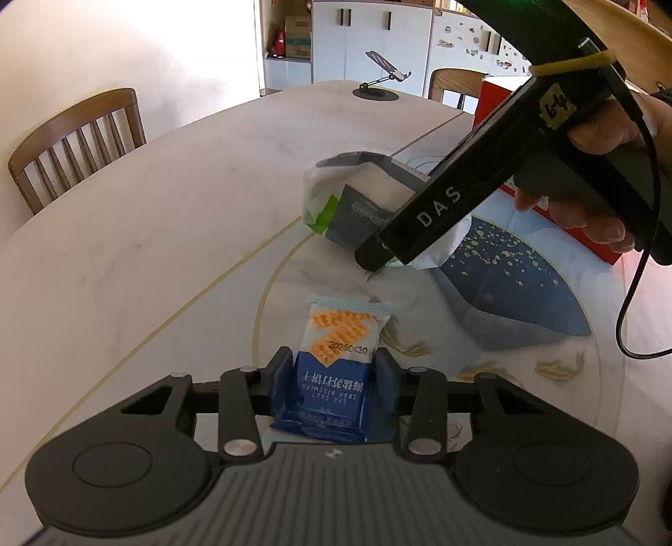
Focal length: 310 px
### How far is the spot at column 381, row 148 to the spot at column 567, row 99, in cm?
27.8

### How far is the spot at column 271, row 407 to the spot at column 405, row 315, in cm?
11.9

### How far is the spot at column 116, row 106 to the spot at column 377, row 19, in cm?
185.0

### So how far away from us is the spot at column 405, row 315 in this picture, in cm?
19.3

